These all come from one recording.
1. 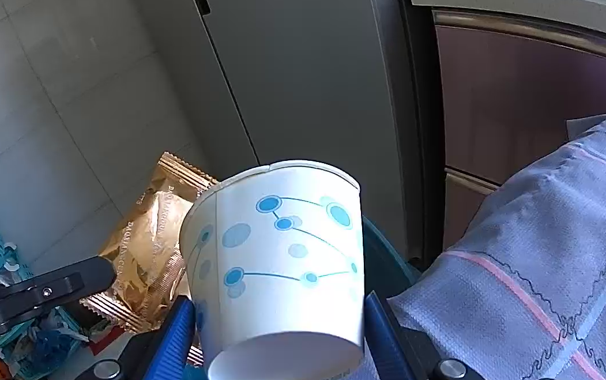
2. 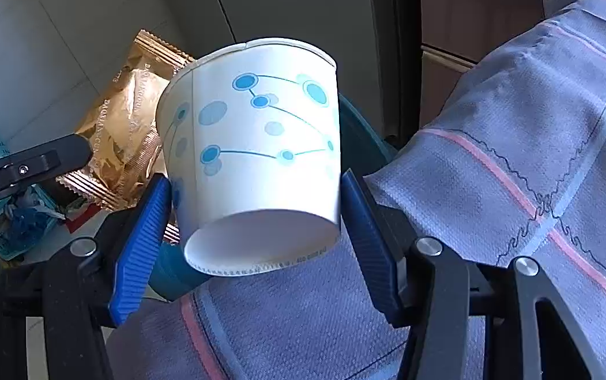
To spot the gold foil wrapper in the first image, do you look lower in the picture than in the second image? Yes.
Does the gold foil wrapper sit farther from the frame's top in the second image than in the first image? No.
